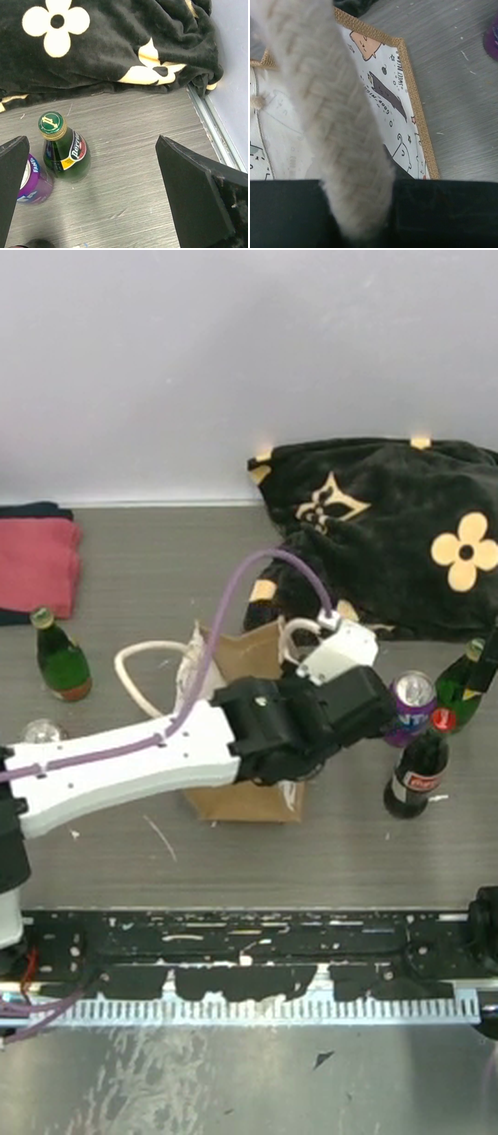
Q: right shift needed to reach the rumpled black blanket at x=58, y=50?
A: no
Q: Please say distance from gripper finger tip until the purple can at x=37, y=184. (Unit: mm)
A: 170 mm
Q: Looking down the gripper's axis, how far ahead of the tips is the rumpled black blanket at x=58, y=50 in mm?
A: 222 mm
